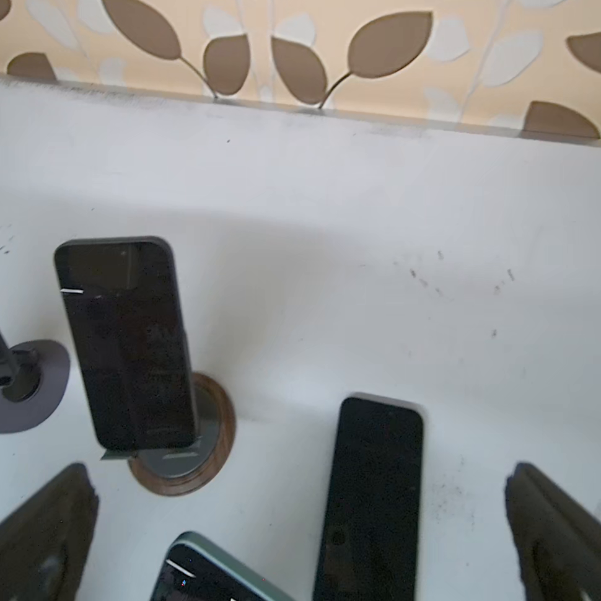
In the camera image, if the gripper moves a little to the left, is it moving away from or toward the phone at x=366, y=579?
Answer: away from
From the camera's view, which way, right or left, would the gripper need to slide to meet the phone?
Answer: right
